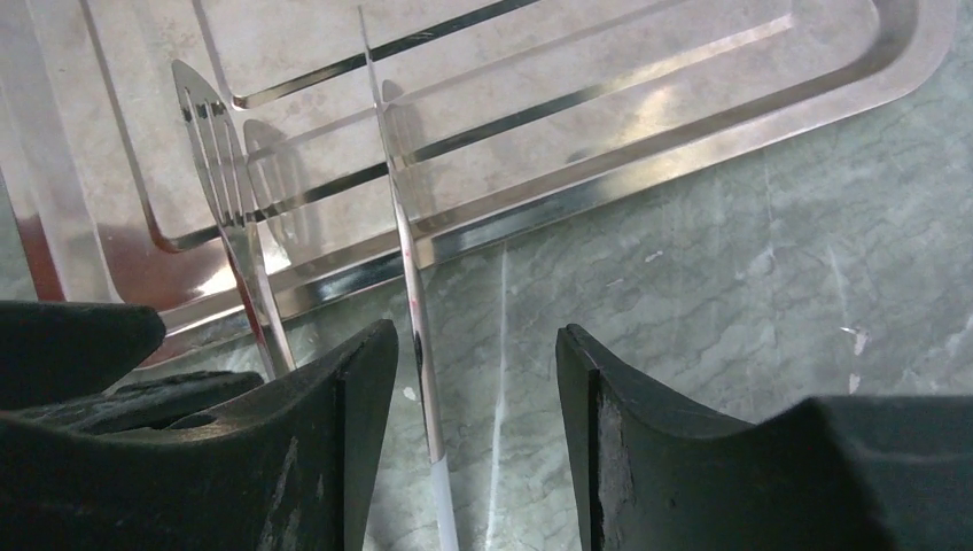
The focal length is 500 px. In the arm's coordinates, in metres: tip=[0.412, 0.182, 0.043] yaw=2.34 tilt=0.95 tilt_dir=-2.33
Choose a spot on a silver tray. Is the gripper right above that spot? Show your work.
Silver tray: pixel (569, 100)
Where the gripper would land: (487, 331)
Error right in the picture: about 0.032 m
Error up in the picture: about 0.086 m
Picture right, in the arm's axes = (cos(yaw), sin(yaw)) = (cos(2.34), sin(2.34)) = (-0.696, 0.718)
Picture up, in the arm's axes = (-sin(yaw), cos(yaw)) = (-0.718, -0.696)
Move = error right * picture right + error up * picture up = 0.032 * (-0.696, 0.718) + 0.086 * (-0.718, -0.696) = (-0.084, -0.037) m
Goal = tip + move = (0.412, 0.182) + (-0.084, -0.037) = (0.328, 0.145) m
Distance to move = sqrt((-0.084)^2 + (-0.037)^2) = 0.092 m
Lined up (within 0.02 m)? 0.092 >= 0.02, so no
